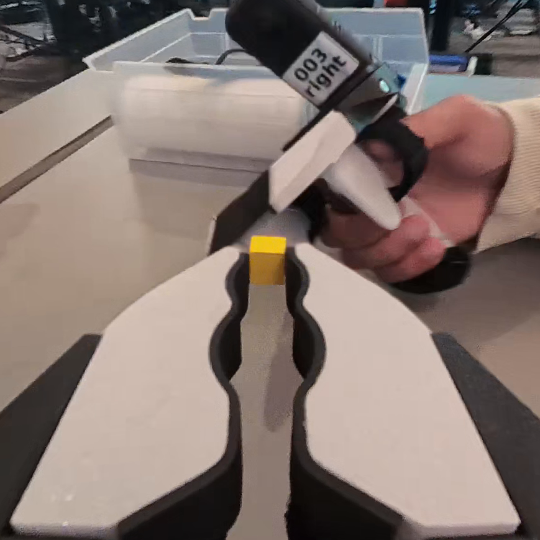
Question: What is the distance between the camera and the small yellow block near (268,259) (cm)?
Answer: 13.2cm from the camera.

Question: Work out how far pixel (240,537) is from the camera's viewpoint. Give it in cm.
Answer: About 21.7cm from the camera.

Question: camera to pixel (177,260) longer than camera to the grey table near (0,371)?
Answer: Yes

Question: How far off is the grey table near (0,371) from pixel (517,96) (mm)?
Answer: Just about 617mm.

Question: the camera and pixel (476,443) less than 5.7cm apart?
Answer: No

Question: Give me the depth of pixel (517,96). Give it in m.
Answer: Maybe 0.610m.

